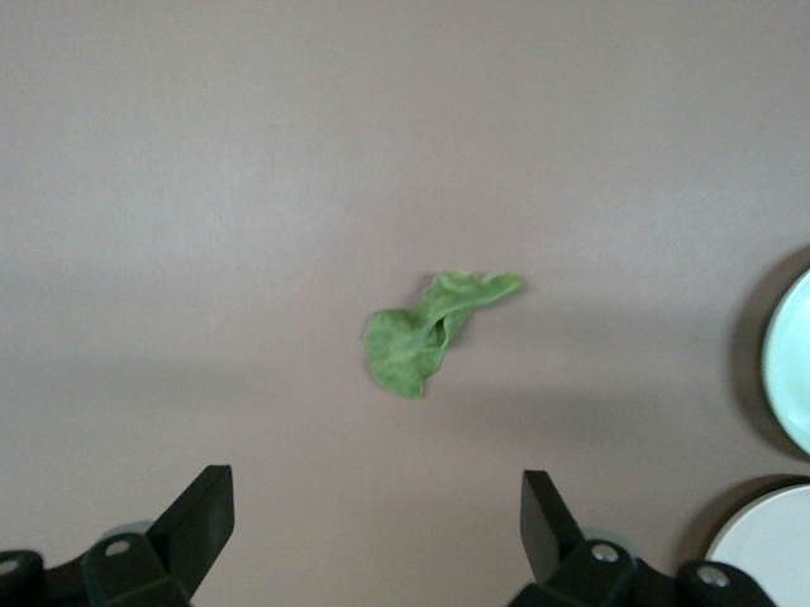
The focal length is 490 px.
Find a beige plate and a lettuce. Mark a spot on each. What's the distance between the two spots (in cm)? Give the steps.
Beige plate: at (772, 550), depth ≈ 42.6 cm
Lettuce: at (424, 339), depth ≈ 39.7 cm
Offset in the image plane ≈ 35.8 cm
Depth offset = 42.6 - 39.7 = 2.9 cm
Straight-line distance = sqrt(offset in the image plane^2 + depth offset^2) = sqrt(35.8^2 + 2.9^2) = 35.9 cm
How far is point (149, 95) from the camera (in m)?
0.391
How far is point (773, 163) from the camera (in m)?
0.400
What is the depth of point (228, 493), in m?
0.149
